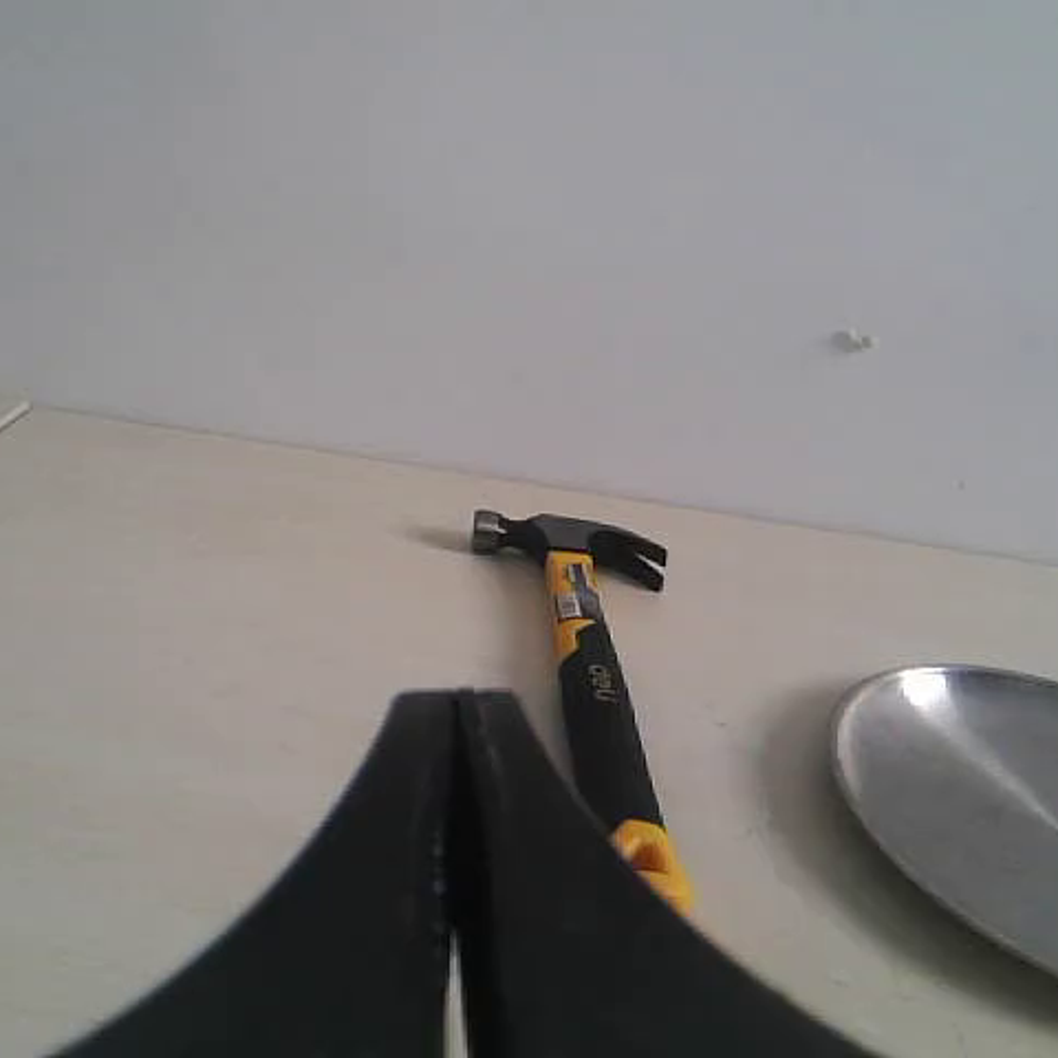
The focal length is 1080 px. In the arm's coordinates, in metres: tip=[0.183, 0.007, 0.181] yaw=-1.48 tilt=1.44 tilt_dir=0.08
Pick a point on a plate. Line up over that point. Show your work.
Plate: at (1019, 821)
Spot straight below the gripper: below the image
Error right in the image ≈ 0.257 m
Error up in the image ≈ 0.243 m
Image right, in the arm's axes = (cos(yaw), sin(yaw)) = (cos(-1.48), sin(-1.48)) = (0.091, -0.996)
Image up, in the arm's axes = (-sin(yaw), cos(yaw)) = (0.996, 0.091)
Move = error right × image right + error up × image up = 0.257 × (0.091, -0.996) + 0.243 × (0.996, 0.091) = (0.265, -0.234) m
Goal = tip + move = (0.183, 0.007) + (0.265, -0.234) = (0.448, -0.227) m
Distance to move = √(0.265² + (-0.234)²) = 0.354 m
Already lined up (within 0.02 m)? 0.354 ≥ 0.02, so no
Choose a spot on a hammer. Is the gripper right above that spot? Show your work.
Hammer: at (585, 686)
Spot straight below the gripper: below the image
Error right in the image ≈ 0.078 m
Error up in the image ≈ 0.278 m
Image right, in the arm's axes = (cos(yaw), sin(yaw)) = (cos(-1.48), sin(-1.48)) = (0.091, -0.996)
Image up, in the arm's axes = (-sin(yaw), cos(yaw)) = (0.996, 0.091)
Move = error right × image right + error up × image up = 0.078 × (0.091, -0.996) + 0.278 × (0.996, 0.091) = (0.284, -0.052) m
Goal = tip + move = (0.183, 0.007) + (0.284, -0.052) = (0.467, -0.045) m
Distance to move = √(0.284² + (-0.052)²) = 0.289 m
Lined up (within 0.02 m)? 0.289 ≥ 0.02, so no
